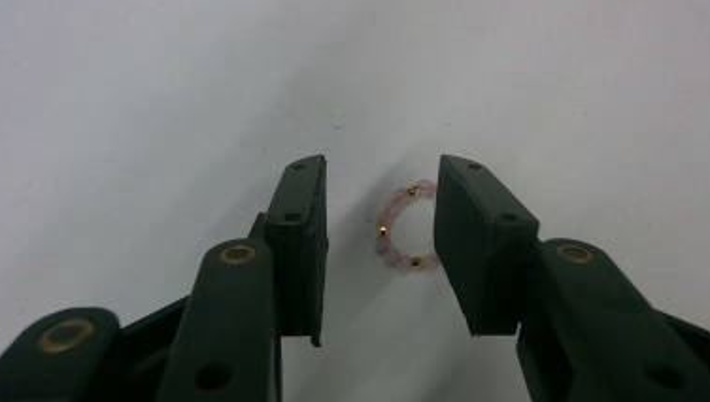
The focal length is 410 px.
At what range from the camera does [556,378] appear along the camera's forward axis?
67 millimetres

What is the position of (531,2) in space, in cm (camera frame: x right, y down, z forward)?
(5.4, -6.0, 12.5)

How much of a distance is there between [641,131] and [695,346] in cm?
7.9

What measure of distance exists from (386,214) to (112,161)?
8.8cm

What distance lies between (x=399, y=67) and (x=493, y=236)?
0.070m

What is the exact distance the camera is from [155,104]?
12.8 cm

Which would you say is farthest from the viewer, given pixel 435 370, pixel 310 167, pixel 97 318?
pixel 435 370

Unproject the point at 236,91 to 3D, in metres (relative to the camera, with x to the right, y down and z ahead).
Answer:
(-0.037, -0.034, 0.127)

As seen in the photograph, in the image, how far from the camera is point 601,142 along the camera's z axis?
122mm

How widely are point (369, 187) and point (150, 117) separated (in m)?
0.072

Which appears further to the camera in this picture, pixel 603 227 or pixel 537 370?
pixel 603 227

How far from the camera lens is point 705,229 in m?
0.119

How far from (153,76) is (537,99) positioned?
4.68 inches

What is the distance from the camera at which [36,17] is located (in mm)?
131

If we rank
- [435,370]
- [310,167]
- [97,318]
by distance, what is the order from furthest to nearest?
[435,370], [310,167], [97,318]

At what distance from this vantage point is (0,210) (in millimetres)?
129

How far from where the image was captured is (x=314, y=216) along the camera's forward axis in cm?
8.5

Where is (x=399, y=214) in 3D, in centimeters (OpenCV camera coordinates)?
(1.3, 0.4, 12.3)

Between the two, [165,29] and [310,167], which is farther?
[165,29]

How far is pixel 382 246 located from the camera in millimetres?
123

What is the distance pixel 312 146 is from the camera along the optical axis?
0.126m

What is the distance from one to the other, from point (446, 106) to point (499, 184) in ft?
0.142

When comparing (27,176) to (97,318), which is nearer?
(97,318)
